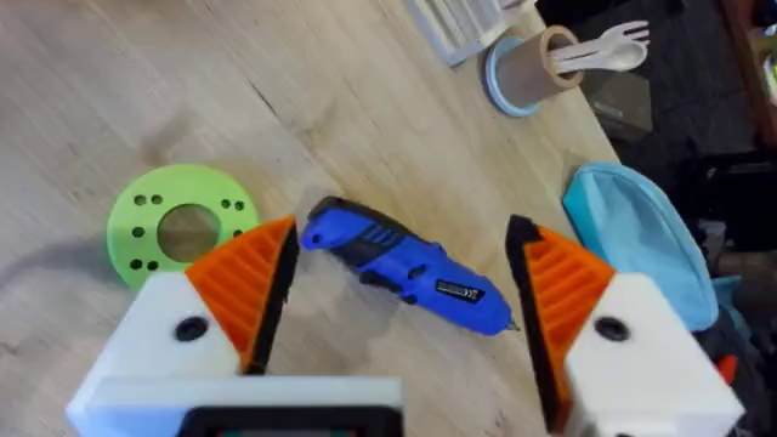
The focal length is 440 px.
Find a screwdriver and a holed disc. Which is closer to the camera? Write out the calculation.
Screwdriver: at (407, 267), depth ~ 33.7 cm
Holed disc: at (183, 221), depth ~ 28.8 cm
Comparison: 28.8 < 33.7
Answer: holed disc
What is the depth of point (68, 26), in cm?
26.4
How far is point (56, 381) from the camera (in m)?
0.254
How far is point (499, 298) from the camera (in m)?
0.377
